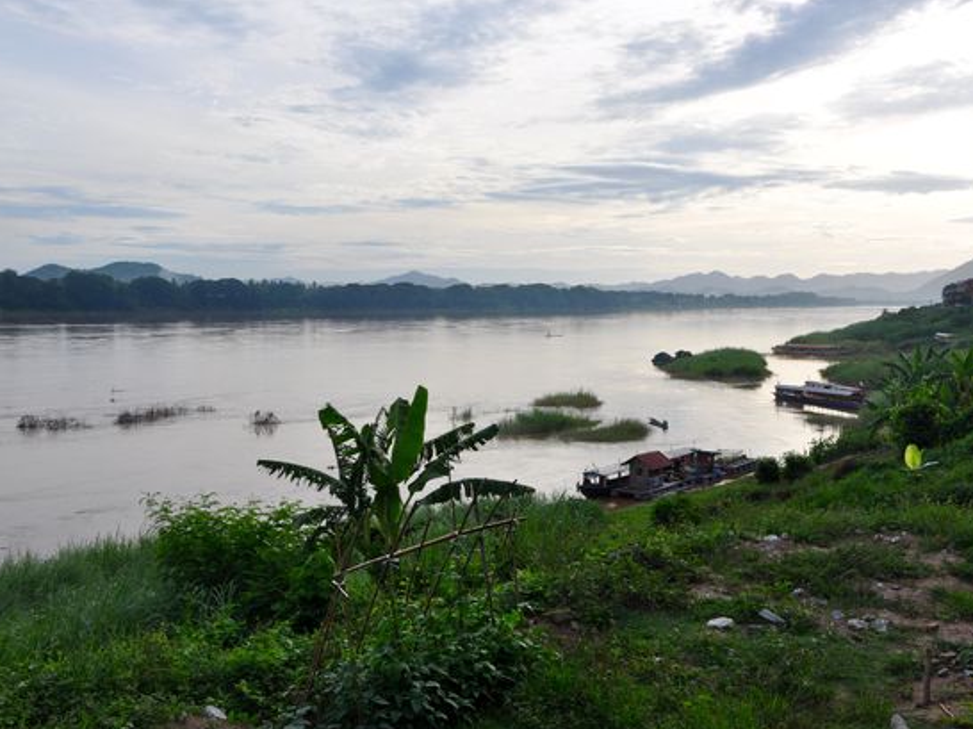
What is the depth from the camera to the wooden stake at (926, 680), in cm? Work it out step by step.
Edges: (930, 646), (923, 707)
Actual size across the line of sight ≈ 37.6 cm
Apparent size = sqrt((930 - 923)^2 + (707 - 646)^2) = 61 px
Focal length ≈ 790 px
Distance from the camera = focal length * actual size / apparent size = 790 * 37.6 / 61 = 487.0 cm
